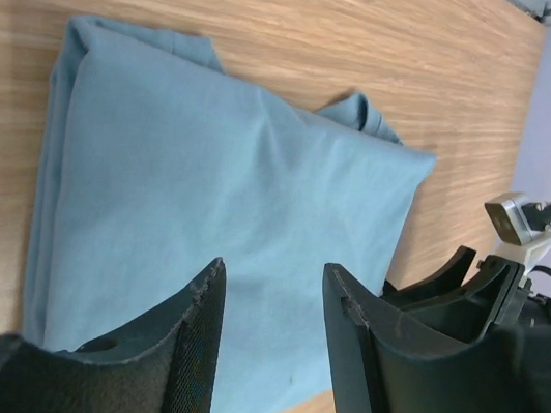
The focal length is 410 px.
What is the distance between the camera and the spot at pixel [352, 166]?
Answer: ~10.8in
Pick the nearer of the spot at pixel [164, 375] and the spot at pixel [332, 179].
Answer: the spot at pixel [164, 375]
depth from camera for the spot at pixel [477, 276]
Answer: ~12.1in
